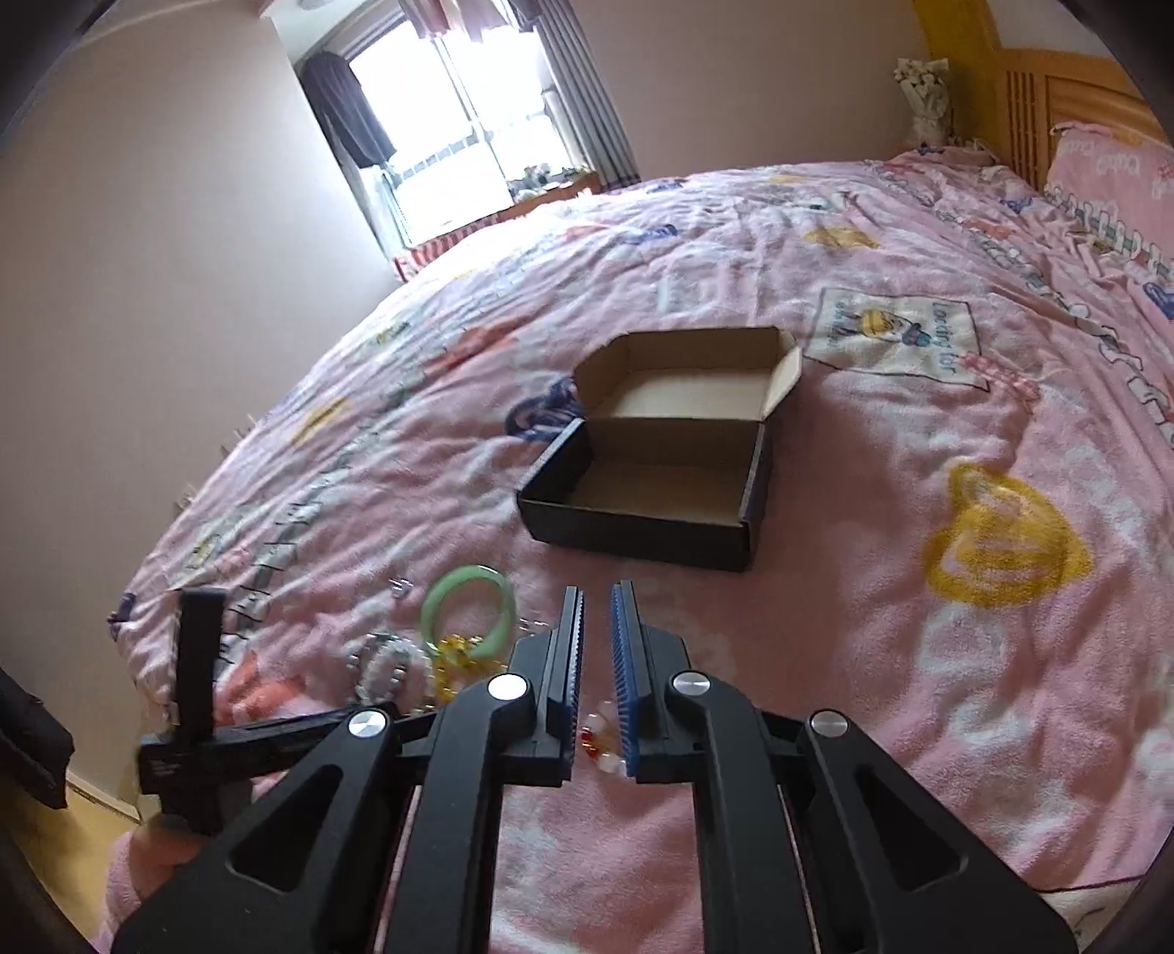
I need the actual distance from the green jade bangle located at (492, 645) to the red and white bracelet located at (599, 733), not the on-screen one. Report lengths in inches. 3.7 in or so.
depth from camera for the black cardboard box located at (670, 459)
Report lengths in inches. About 13.2 in from the camera.
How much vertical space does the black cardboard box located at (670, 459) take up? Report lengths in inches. Its top is 1.7 in up.
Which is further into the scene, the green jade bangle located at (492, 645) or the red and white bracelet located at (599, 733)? The green jade bangle.
